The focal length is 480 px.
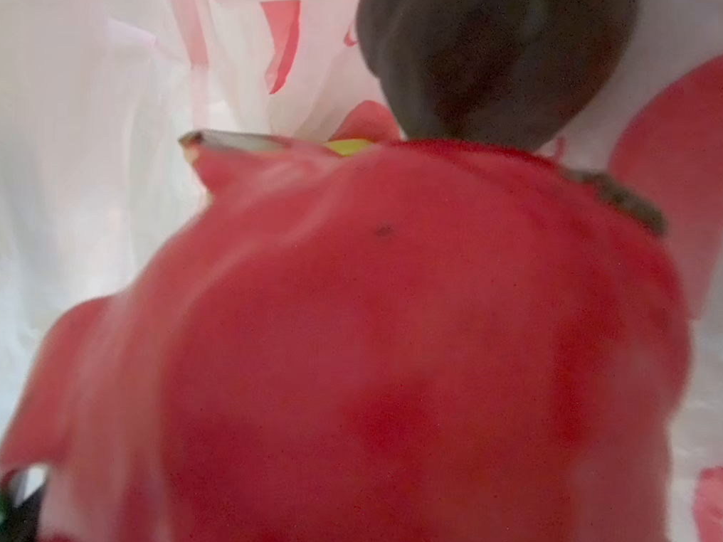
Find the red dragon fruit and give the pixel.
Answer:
[402,351]

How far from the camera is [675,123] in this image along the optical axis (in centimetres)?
11.3

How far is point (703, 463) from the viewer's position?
0.430 feet

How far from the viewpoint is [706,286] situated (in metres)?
0.119

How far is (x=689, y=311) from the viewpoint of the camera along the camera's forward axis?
12.3 centimetres

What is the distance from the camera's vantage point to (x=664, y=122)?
0.375ft

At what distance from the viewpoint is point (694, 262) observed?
11.9 centimetres

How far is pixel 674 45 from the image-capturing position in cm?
10.8

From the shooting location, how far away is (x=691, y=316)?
0.123m
